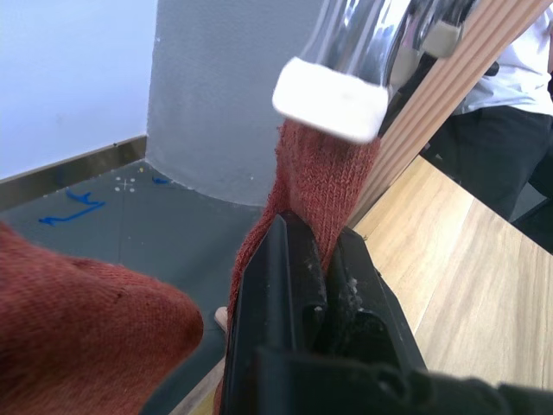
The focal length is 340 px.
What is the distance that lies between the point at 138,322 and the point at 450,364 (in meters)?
0.299

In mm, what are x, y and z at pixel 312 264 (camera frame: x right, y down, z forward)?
(7, 11, 67)

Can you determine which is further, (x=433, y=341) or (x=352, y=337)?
(x=433, y=341)

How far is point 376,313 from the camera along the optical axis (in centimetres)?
6.1

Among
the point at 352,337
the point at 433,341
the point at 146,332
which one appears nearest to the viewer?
the point at 352,337

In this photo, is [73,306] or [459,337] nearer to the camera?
[73,306]

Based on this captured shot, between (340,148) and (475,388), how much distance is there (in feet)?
0.154

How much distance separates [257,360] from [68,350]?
0.044 metres

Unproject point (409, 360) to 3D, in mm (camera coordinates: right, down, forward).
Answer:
(23, 26, 58)

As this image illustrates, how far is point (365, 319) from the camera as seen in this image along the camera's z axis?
0.061 metres

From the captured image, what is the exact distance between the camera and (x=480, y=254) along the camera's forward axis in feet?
1.285

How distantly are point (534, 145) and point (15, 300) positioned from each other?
1.125 metres

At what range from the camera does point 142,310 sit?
91 millimetres

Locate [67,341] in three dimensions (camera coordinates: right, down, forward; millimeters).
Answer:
(-42, 27, 68)

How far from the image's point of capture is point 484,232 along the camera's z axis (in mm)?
418

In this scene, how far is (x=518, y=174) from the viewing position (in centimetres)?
89.6

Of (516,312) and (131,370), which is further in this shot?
(516,312)

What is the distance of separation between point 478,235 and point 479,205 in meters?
0.060

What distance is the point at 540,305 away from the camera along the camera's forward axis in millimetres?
358

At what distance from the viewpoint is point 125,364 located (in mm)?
90

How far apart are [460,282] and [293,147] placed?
0.353 meters

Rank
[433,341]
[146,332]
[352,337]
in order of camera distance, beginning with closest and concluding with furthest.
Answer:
[352,337]
[146,332]
[433,341]

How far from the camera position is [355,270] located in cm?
6.8
